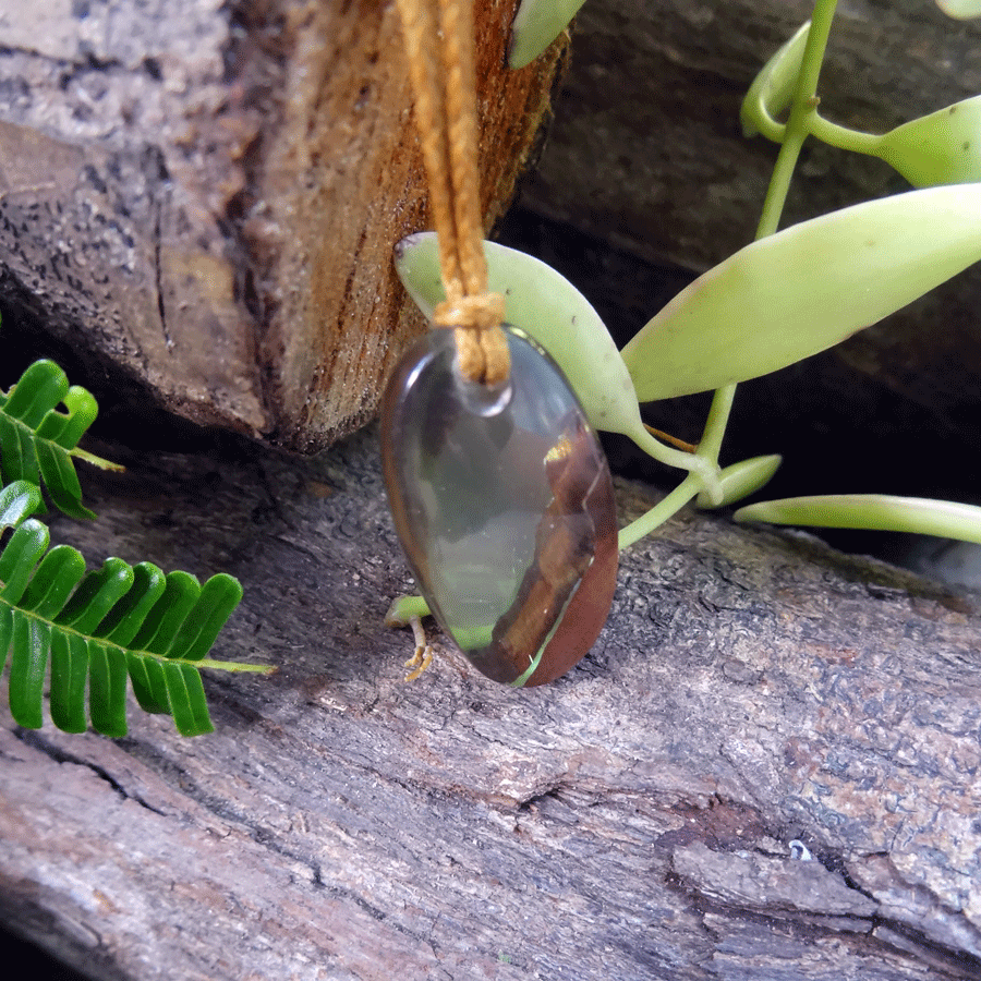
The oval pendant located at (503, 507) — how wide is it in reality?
0.8 in

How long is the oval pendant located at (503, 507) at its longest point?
1.3 in

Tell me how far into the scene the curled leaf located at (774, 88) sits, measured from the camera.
5.5 in

